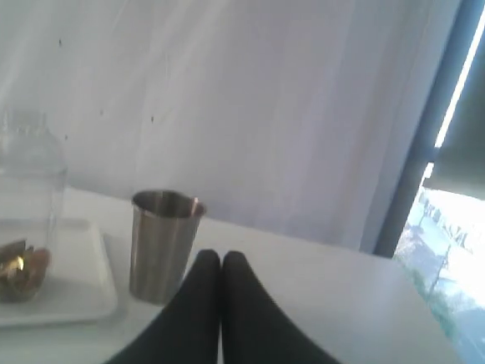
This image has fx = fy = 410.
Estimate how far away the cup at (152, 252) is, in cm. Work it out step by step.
Physical size ~ 13.4 cm
Edge pixels: (137, 298), (173, 191)
Size in the image = sqrt((173 - 137)**2 + (298 - 191)**2) = 113 px
Distance from the camera = focal length * physical size / size in the image = 410 * 13.4 / 113 = 48.6 cm
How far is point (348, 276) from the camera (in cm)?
64.1
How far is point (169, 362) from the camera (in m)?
0.065
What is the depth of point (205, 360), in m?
0.067
